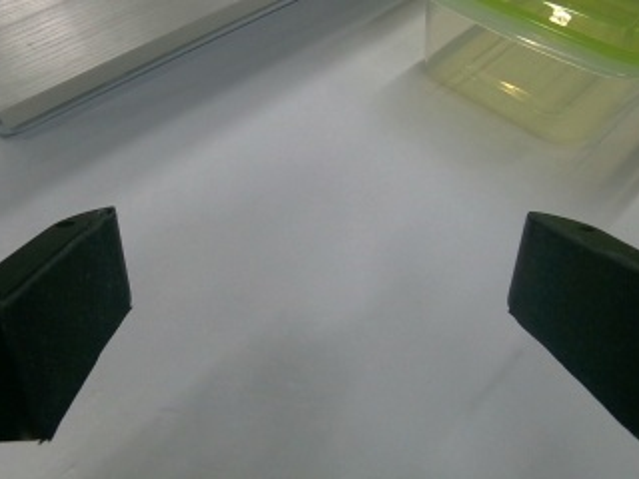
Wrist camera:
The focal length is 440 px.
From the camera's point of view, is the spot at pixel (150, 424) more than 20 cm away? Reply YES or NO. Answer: NO
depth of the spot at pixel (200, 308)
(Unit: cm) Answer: About 14.7 cm.
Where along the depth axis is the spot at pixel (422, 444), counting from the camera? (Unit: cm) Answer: Estimated at 12.7 cm.
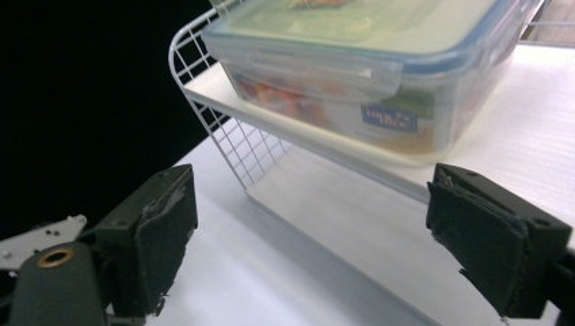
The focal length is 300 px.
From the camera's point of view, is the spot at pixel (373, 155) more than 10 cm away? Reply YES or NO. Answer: YES
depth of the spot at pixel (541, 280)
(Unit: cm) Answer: About 6.5 cm.
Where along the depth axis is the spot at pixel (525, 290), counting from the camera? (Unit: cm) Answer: Estimated at 6.6 cm.
